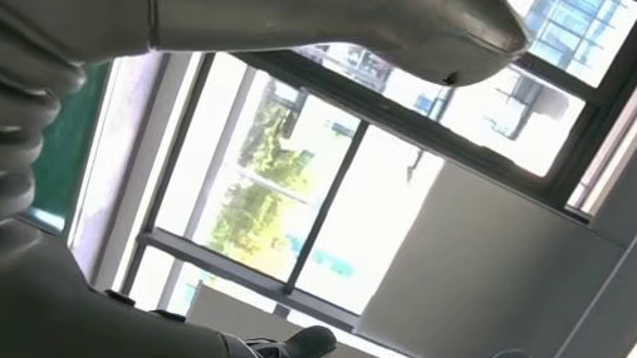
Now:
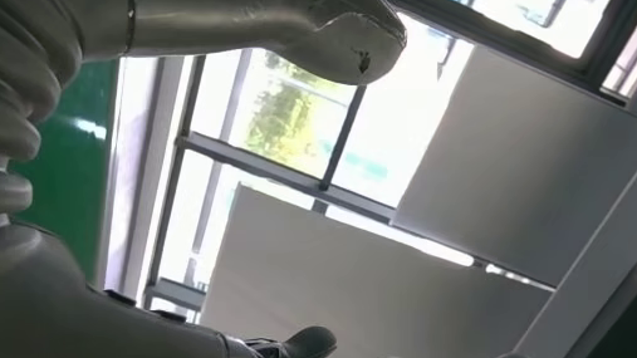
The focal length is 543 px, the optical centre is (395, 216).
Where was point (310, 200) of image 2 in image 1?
[272, 304]
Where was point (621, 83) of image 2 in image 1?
[583, 200]
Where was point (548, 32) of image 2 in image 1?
[514, 145]
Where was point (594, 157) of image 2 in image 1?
[560, 271]
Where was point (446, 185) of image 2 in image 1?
[412, 292]
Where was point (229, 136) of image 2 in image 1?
[194, 232]
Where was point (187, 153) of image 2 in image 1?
[148, 250]
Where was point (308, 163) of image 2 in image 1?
[273, 263]
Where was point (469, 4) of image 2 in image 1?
[437, 118]
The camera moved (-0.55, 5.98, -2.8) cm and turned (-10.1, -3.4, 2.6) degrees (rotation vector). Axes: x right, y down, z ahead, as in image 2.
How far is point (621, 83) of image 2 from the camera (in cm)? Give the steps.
Match in image 1: (583, 200)
Lens distortion: small
Corrected for the turn = (583, 200) rotated by (10.1, 3.4, -2.6) degrees = (622, 91)
Disparity in y = 91 - 83 = 8 px, too small to triangulate
Estimated depth ≈ 274.8 cm
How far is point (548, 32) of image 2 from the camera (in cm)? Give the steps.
Match in image 1: (514, 145)
Lens distortion: small
Corrected for the turn = (514, 145) rotated by (10.1, 3.4, -2.6) degrees = (548, 36)
Disparity in y = 36 - 32 = 4 px, too small to triangulate
Estimated depth ≈ 266.7 cm
